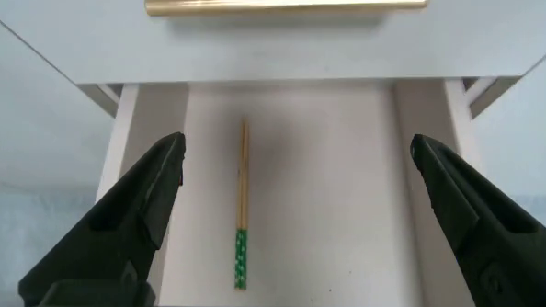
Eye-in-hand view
Estimate the camera's range to the point at <125, 130>. Round it.
Answer: 31 cm
If you measured from the camera, how much farther would the point at <370, 159> be than the point at <145, 207>? Round it.
Answer: 37 cm
What's the z-distance of the point at <24, 251> from the camera? Round it.
Answer: 84 cm
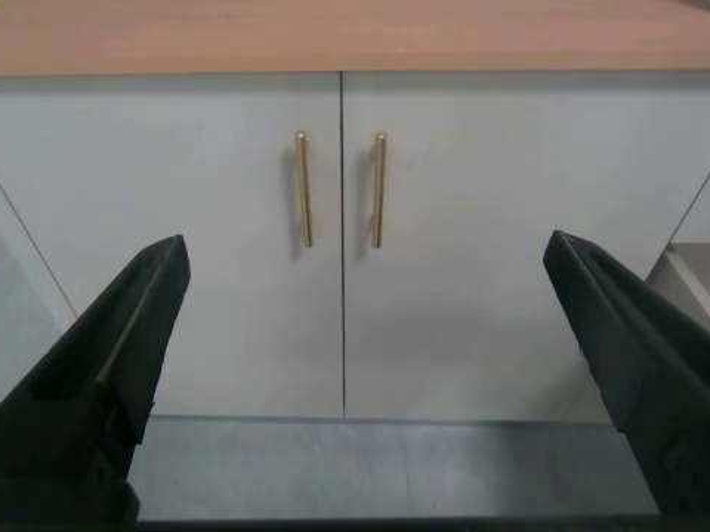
Estimate the camera's range to the point at <598, 228>. Round it.
Answer: 60 cm
If you measured from the camera, how much farther would the point at <661, 266> be than the point at <133, 186>? Round it.
Answer: 11 cm
What's the z-distance of the point at <468, 167> from the camera? Round it.
Answer: 54 cm
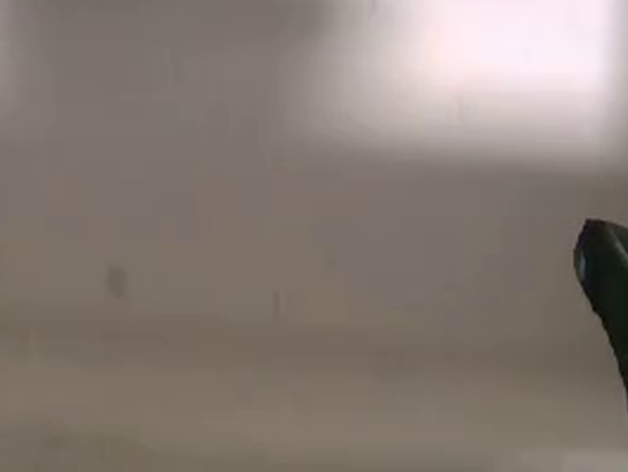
Estimate the camera's range to the point at <370, 150>. Round it.
Answer: 30 cm
What's the z-distance of the point at <600, 264> from the camera? Round it.
Answer: 13 cm
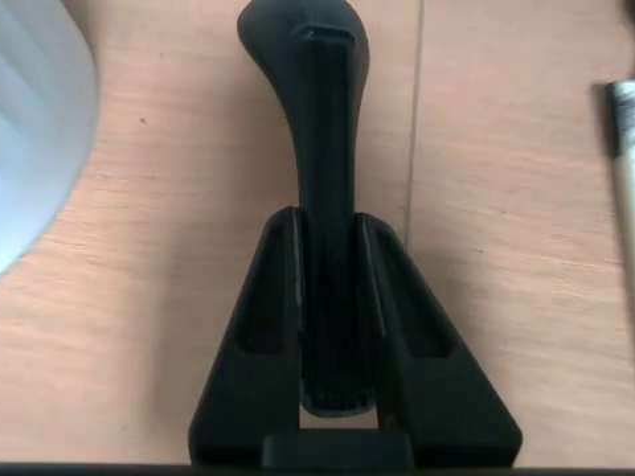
Estimate the camera's range to the point at <16, 312>. Round it.
Answer: 17 cm
What's the z-distance of the point at <547, 439> from the camera? Round it.
Answer: 16 cm
